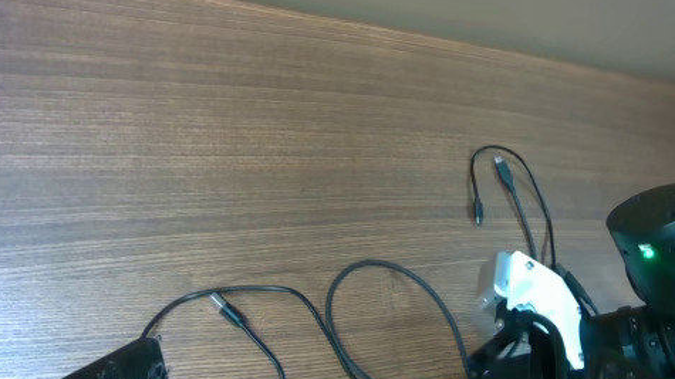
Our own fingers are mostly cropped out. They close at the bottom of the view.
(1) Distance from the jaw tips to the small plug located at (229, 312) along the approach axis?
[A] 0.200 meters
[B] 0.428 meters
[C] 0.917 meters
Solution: A
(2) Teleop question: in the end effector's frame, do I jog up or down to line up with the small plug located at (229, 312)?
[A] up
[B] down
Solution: B
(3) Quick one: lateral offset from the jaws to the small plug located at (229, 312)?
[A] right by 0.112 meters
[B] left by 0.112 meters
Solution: B
